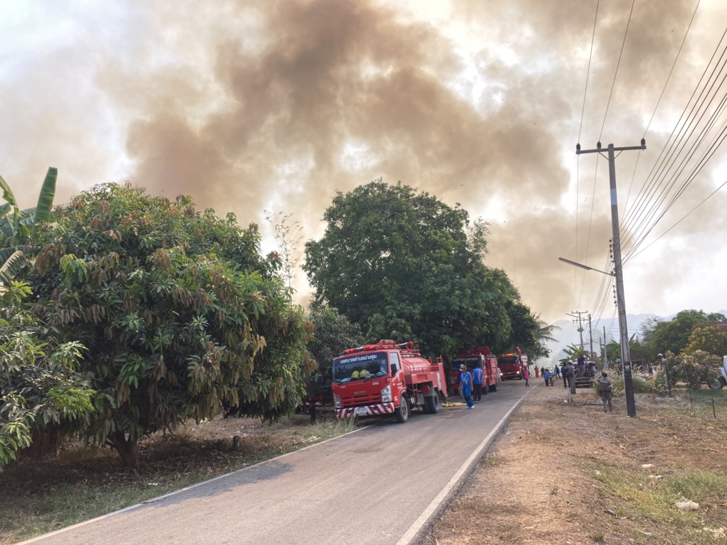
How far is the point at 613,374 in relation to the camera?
110ft

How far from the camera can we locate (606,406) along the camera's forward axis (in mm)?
19922

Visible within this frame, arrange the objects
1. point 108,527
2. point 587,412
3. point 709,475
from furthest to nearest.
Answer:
1. point 587,412
2. point 709,475
3. point 108,527

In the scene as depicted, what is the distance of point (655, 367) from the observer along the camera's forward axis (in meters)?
34.5

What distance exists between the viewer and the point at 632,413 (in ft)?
58.2

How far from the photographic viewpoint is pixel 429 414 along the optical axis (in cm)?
2103

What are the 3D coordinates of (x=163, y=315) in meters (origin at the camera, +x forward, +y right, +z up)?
(10.34, -3.97, -0.85)

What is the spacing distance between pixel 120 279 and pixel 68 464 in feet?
16.0

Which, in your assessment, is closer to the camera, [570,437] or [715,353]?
[570,437]

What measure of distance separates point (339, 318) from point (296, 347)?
10.3 metres

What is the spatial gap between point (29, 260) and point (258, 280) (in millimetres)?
4602

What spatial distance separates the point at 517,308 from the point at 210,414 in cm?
4275

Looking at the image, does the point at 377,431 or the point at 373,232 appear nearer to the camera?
the point at 377,431

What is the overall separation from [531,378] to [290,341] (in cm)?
7037

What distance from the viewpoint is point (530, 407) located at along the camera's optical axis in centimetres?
2131

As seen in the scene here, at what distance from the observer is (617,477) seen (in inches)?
343

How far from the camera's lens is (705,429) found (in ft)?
46.8

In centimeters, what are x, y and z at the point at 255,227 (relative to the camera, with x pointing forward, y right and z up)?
(1343, -278, 116)

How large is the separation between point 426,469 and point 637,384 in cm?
2150

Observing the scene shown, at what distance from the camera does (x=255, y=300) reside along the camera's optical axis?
10.6 m

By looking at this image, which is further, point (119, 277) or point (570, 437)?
point (570, 437)

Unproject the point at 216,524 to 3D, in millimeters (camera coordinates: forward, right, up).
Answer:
(6797, -1914, -3280)

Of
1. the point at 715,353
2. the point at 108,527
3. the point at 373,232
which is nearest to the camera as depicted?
the point at 108,527
